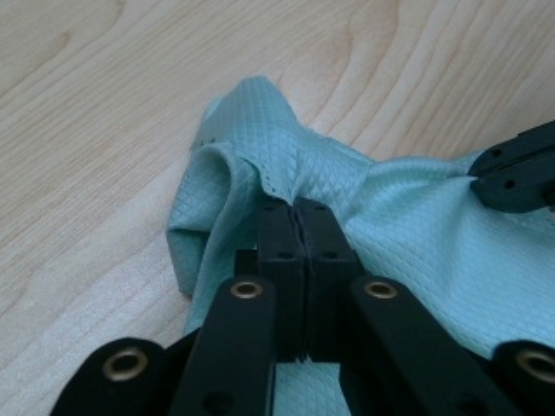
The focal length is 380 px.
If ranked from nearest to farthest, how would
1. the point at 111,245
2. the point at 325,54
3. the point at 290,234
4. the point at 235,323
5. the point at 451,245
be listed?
the point at 235,323
the point at 290,234
the point at 451,245
the point at 111,245
the point at 325,54

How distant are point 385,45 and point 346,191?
0.378ft

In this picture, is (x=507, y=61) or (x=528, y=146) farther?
(x=507, y=61)

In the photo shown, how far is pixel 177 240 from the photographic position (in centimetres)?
10.8

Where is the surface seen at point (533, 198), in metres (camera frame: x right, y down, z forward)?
(0.082, -0.003, 0.126)

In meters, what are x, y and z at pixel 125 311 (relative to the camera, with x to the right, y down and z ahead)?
(-0.052, 0.035, 0.126)

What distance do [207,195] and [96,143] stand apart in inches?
3.03

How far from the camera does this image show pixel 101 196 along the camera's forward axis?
14.3 centimetres

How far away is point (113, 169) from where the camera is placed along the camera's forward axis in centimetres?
14.9

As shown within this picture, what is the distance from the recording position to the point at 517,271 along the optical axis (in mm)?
119

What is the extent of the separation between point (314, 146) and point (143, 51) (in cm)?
11.4

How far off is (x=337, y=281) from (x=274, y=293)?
1.4 centimetres

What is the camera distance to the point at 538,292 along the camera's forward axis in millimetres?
117

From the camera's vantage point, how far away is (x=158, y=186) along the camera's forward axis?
14.7cm

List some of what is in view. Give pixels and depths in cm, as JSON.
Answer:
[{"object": "cloth", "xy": [422, 234], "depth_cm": 10.0}]

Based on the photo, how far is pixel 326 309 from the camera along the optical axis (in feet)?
0.25

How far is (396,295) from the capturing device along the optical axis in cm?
7.0

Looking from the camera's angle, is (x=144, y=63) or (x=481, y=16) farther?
(x=481, y=16)
